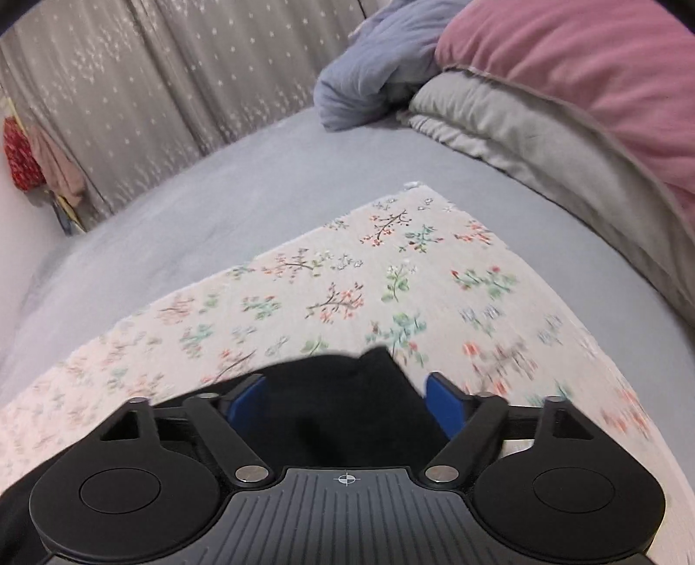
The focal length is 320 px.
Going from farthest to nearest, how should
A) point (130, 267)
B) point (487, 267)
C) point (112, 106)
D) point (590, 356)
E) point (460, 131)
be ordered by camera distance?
point (112, 106), point (130, 267), point (460, 131), point (487, 267), point (590, 356)

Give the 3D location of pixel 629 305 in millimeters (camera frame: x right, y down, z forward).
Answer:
(201, 3, 172)

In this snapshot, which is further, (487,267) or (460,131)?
(460,131)

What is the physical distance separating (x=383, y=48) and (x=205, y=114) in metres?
1.529

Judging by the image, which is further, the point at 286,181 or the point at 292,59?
the point at 292,59

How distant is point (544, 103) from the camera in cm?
21.6

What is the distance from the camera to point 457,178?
13.73 inches

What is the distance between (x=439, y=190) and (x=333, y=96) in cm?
38.3

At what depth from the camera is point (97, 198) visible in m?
1.592

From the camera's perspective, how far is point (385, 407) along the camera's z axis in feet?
0.607

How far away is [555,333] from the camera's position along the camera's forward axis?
18.3 centimetres

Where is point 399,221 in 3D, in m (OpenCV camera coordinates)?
(0.048, -0.081, 0.319)

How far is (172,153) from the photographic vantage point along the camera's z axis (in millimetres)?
1603

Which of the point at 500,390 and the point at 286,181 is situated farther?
the point at 286,181

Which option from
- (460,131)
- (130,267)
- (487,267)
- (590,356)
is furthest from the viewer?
(130,267)

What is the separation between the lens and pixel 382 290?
0.264 meters

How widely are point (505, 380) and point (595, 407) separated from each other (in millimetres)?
61

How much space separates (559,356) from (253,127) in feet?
6.458

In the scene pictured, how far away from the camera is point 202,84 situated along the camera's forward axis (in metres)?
1.398

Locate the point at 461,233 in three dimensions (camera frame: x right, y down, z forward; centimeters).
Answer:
(9.7, -6.1, 27.4)

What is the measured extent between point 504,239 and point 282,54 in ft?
6.058

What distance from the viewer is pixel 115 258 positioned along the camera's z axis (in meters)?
0.583

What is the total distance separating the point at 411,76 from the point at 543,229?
36.5 centimetres
